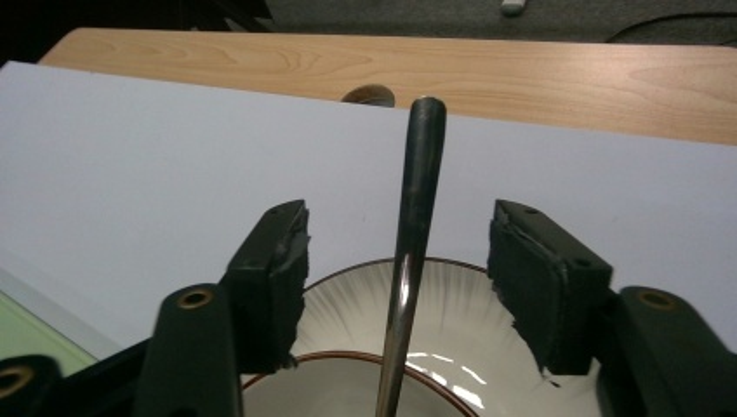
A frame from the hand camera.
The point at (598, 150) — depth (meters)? 0.212 m.
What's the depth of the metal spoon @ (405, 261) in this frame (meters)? 0.104 m.
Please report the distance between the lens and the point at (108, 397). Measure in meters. 0.060 m.
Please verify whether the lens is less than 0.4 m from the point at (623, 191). Yep.
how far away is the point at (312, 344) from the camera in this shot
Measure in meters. 0.188 m.
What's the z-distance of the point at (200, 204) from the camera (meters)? 0.279 m.
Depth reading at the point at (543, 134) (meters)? 0.226 m.
